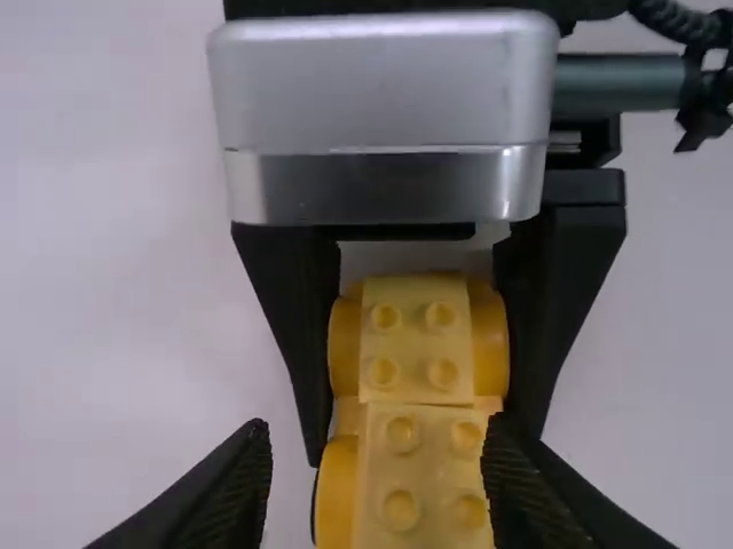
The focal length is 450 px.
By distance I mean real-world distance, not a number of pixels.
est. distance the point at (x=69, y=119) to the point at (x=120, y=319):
15.5 centimeters
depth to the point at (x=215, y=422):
16.8 centimeters
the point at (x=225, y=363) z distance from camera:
17.9 centimeters
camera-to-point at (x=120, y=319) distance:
19.6 centimeters
